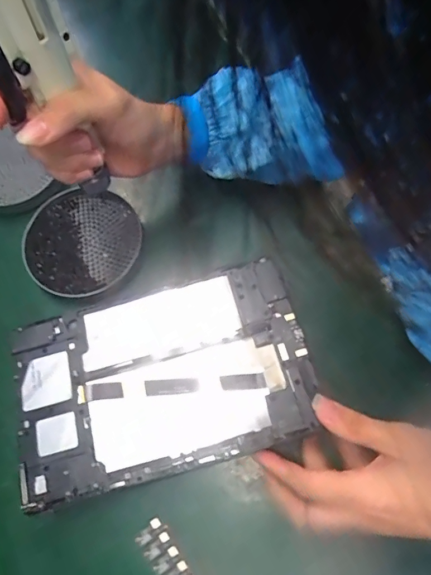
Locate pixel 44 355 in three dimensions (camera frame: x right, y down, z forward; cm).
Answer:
(-14.7, 5.8, 36.6)

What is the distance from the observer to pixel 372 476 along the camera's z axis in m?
0.277

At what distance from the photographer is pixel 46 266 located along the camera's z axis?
0.407 metres

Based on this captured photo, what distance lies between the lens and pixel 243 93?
359mm

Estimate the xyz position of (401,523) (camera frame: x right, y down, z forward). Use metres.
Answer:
(0.115, 0.147, 0.265)

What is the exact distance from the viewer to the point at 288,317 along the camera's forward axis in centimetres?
35.2

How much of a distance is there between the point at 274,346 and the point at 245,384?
0.126 ft

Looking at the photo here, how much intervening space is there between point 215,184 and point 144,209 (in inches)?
3.05

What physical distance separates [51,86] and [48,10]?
0.041m

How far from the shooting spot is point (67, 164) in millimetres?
306

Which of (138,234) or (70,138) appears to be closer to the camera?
(70,138)

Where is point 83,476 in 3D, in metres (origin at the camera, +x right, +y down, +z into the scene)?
(-0.100, 0.144, 0.324)

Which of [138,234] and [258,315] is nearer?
[258,315]

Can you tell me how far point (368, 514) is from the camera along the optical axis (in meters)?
0.270

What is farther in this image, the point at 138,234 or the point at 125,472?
the point at 138,234

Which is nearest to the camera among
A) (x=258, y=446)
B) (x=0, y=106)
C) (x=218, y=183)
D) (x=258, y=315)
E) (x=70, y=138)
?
(x=0, y=106)

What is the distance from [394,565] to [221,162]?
0.350 metres

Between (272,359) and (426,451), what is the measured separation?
123 mm

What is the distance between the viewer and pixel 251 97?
361 mm

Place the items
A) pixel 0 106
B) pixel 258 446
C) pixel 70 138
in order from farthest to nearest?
pixel 258 446
pixel 70 138
pixel 0 106

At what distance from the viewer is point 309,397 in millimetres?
328

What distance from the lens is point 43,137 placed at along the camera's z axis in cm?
26.9

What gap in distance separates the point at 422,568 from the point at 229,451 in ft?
0.547
